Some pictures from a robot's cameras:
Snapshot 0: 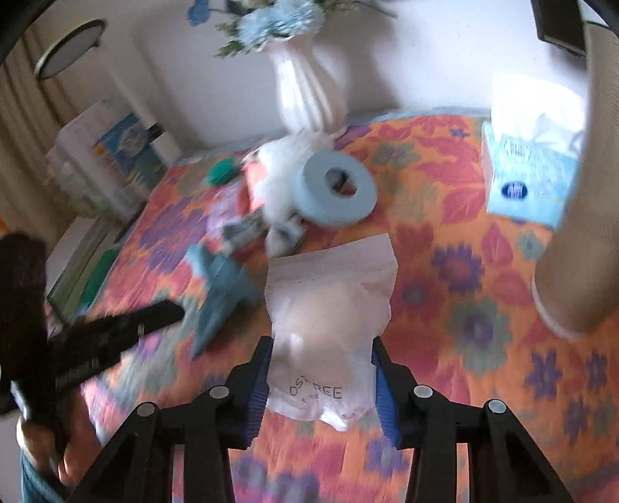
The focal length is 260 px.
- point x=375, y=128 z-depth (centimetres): 27
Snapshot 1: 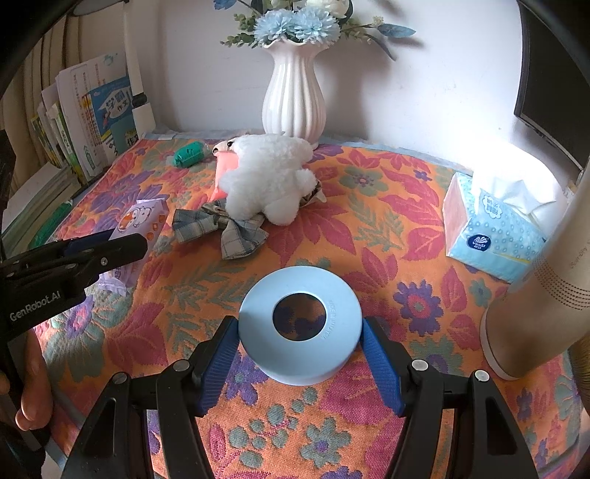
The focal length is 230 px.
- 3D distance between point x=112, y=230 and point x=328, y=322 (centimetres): 18
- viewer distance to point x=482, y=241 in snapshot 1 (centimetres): 14
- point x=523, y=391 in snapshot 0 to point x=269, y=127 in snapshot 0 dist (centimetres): 48
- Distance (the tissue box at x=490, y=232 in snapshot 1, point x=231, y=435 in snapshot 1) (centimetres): 22
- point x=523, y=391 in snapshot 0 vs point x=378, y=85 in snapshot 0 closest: point x=523, y=391 in snapshot 0
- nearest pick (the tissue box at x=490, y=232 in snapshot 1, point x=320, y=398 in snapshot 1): point x=320, y=398 in snapshot 1
